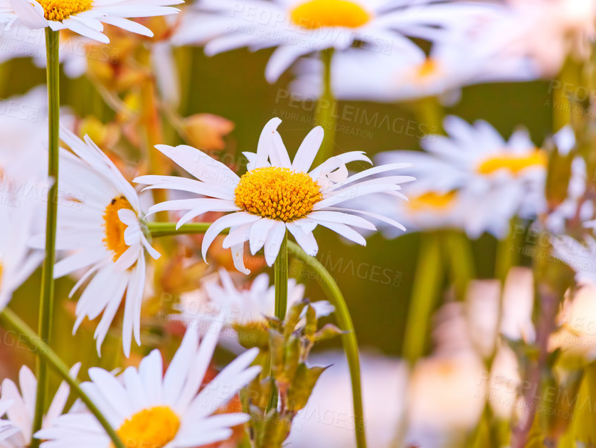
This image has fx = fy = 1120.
Compute the depth of the thin flower stem seen at 48,225 in camera coordinates. -> approximately 21.7 cm
